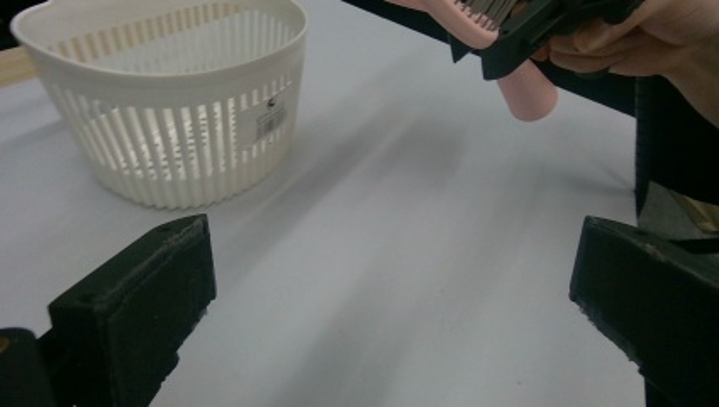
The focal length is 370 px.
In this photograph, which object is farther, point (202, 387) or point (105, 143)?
point (105, 143)

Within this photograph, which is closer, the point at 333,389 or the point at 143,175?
the point at 333,389

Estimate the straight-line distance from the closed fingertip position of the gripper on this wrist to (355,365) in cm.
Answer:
11.7

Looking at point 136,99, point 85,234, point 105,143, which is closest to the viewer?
point 136,99

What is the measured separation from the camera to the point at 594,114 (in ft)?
1.495

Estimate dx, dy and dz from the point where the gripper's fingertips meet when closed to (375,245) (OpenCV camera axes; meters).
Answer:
(0.002, 0.021, 0.144)

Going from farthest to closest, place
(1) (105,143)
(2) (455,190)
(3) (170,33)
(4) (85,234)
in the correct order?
1. (2) (455,190)
2. (3) (170,33)
3. (4) (85,234)
4. (1) (105,143)

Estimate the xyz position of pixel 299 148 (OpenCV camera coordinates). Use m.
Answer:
(-0.051, -0.047, 0.312)

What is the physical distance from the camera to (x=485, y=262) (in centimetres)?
26.5

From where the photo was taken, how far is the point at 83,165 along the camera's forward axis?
256 mm

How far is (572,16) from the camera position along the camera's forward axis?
0.578 ft

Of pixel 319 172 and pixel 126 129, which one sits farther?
pixel 319 172

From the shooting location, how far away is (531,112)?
23.6 centimetres

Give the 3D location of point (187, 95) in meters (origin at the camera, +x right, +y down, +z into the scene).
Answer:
(-0.085, -0.054, 0.182)

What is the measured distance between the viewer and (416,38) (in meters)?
0.520

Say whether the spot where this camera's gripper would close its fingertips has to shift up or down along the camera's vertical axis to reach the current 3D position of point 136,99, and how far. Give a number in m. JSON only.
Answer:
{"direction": "up", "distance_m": 0.058}

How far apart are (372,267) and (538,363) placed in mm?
115

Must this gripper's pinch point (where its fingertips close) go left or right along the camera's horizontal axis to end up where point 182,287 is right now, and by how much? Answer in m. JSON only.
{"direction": "left", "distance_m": 0.046}

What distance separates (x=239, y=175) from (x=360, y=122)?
0.480 ft

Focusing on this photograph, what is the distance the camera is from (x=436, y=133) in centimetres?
36.6

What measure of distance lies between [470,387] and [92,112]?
0.245 m

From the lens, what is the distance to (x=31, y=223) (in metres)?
0.219

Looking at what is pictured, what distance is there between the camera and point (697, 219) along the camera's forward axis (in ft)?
4.652

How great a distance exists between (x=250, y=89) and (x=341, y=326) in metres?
0.144

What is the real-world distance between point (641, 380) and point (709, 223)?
1.643m

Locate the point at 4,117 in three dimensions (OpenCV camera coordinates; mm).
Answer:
(-265, -64, 272)
